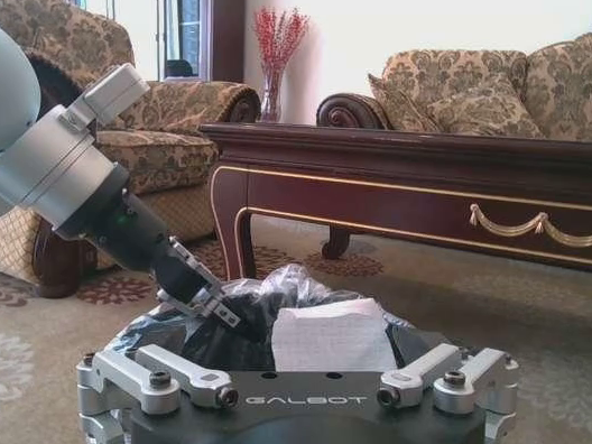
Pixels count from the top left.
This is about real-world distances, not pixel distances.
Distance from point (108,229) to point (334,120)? 194 centimetres
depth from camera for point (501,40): 261 centimetres.
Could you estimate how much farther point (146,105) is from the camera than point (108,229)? 161 centimetres more distance.
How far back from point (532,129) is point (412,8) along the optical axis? Roughly 59 centimetres farther from the camera.
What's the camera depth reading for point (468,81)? Point (468,81) sits about 240 centimetres away.
